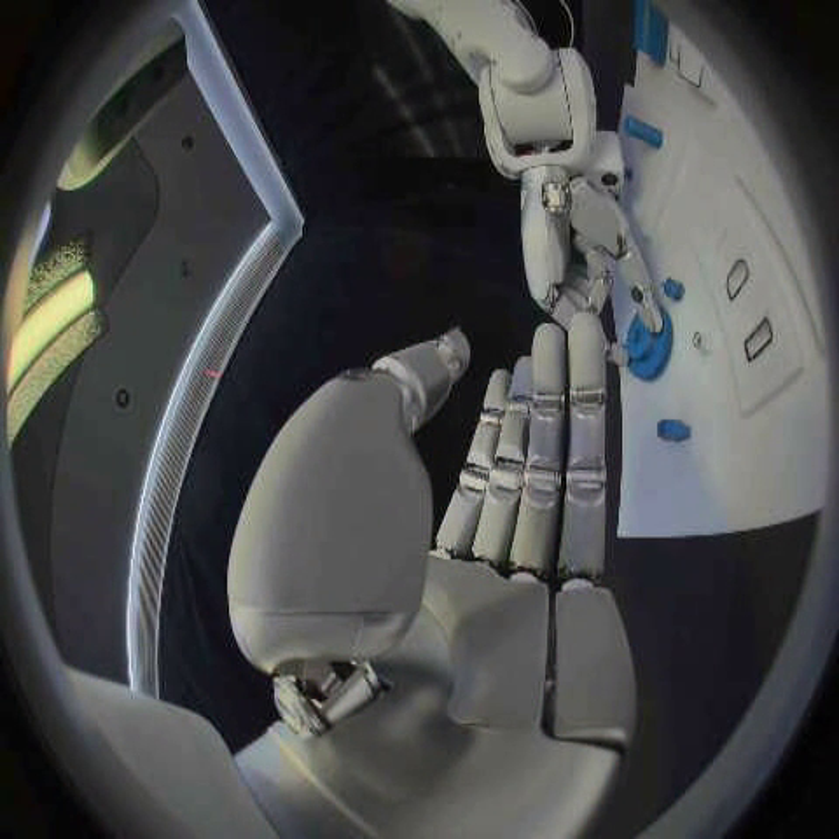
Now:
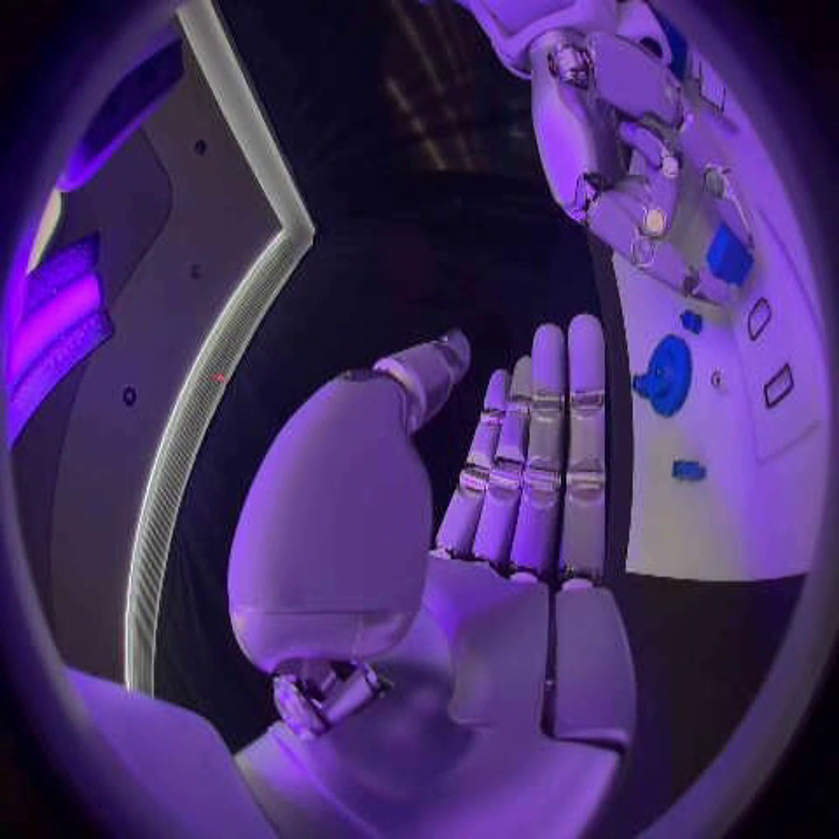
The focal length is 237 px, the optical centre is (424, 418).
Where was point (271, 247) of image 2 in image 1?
[260, 240]
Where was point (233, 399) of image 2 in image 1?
[226, 395]
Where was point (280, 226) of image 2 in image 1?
[269, 218]
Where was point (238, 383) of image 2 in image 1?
[231, 379]
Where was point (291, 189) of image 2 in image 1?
[279, 182]
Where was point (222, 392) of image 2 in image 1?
[215, 388]
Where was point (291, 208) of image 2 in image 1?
[279, 200]
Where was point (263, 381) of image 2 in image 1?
[255, 375]
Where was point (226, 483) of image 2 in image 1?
[222, 479]
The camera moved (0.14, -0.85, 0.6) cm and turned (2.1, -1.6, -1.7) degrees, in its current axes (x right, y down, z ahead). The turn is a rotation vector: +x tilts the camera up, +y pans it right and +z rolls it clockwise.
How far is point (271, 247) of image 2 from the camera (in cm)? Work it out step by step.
In image 1: (260, 240)
Lens distortion: too large to triangulate
Depth ≈ 120.6 cm
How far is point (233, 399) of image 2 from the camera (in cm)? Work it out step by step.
In image 1: (226, 395)
Lens distortion: too large to triangulate
Depth ≈ 90.1 cm
